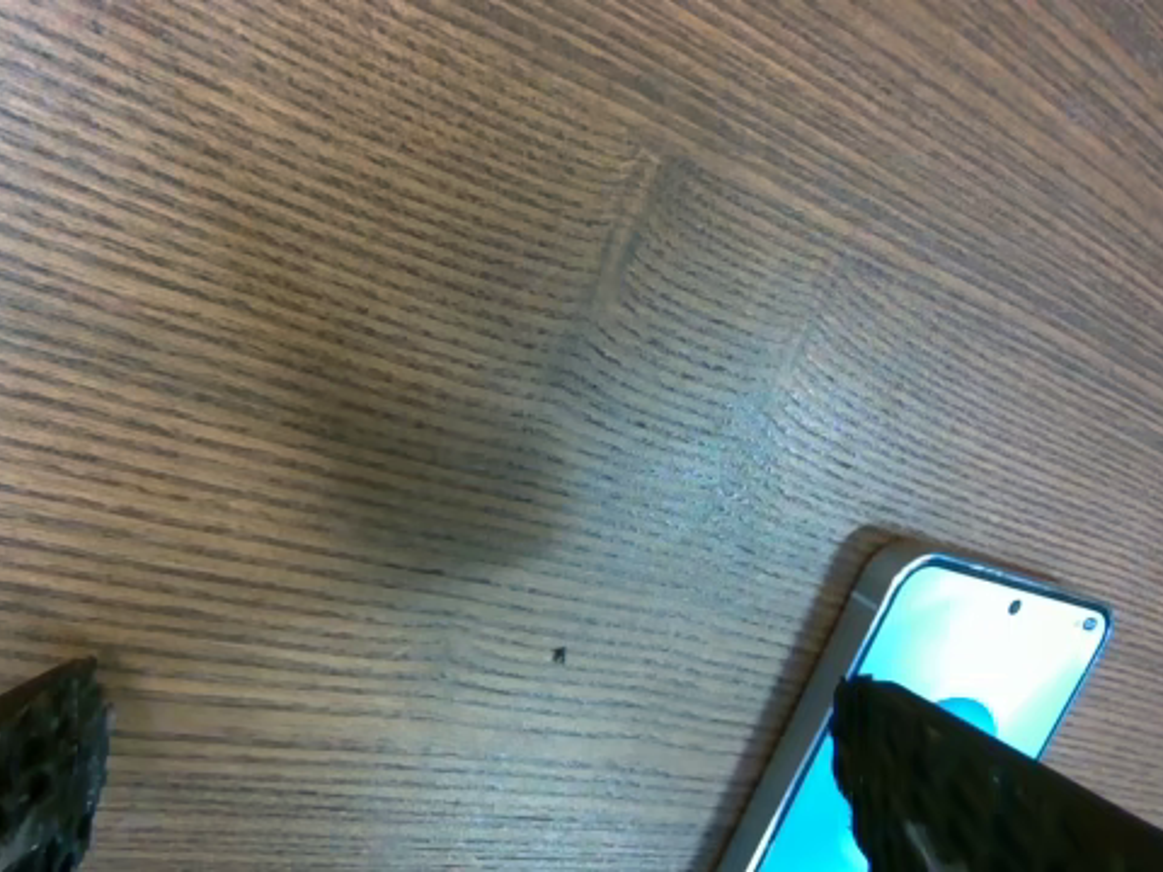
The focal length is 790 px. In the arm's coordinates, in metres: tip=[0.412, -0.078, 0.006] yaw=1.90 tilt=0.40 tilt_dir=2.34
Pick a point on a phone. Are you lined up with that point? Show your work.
Phone: pixel (955, 628)
Where the gripper would land: (428, 632)
Offset right in the picture ~ 0.101 m
Offset up in the picture ~ -0.017 m
Picture right, in the arm's axes = (cos(yaw), sin(yaw)) = (cos(1.90), sin(1.90)) = (-0.323, 0.946)
Picture up, in the arm's axes = (-sin(yaw), cos(yaw)) = (-0.946, -0.323)
Move = offset right * picture right + offset up * picture up = 0.101 * (-0.323, 0.946) + (-0.017) * (-0.946, -0.323) = (-0.017, 0.101) m
New position = tip + move = (0.412, -0.078) + (-0.017, 0.101) = (0.395, 0.023) m
Distance to move = sqrt((-0.017)**2 + 0.101**2) = 0.102 m
Lined up (within 0.02 m)? 0.102 >= 0.02, so no
